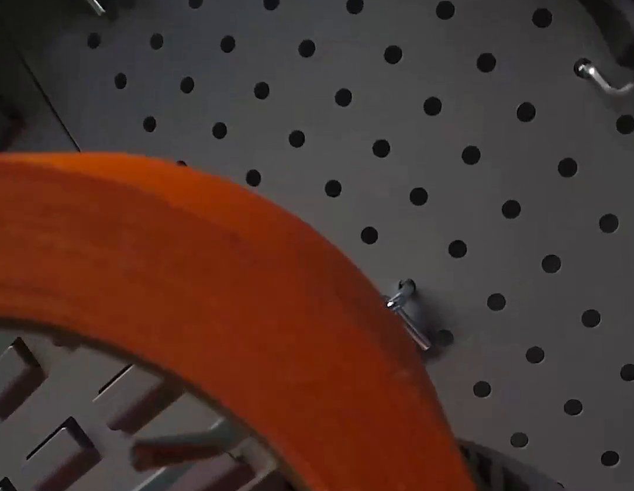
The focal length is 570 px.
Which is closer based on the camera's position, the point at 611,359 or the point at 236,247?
the point at 236,247

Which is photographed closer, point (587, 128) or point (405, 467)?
point (405, 467)

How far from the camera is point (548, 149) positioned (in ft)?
0.654

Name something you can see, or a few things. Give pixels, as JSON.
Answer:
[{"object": "small metal hook", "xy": [405, 314]}]

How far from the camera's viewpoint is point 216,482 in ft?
0.867

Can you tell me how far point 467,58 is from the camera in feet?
0.683

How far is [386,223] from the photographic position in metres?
0.225

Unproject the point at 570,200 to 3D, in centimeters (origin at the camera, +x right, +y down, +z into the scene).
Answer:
(9.1, -1.8, 19.7)

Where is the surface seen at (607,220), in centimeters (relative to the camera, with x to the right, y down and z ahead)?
(10.4, -1.0, 19.3)

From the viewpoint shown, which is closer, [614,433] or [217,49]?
[614,433]

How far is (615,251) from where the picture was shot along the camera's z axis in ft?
0.632

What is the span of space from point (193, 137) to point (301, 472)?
8.05 inches

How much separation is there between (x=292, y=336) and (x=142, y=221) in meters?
0.021

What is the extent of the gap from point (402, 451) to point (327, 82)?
0.183 metres

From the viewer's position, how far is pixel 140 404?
277mm

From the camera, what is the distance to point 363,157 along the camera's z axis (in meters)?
0.227

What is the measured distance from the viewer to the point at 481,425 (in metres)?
0.216

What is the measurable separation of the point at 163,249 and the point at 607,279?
17.8cm
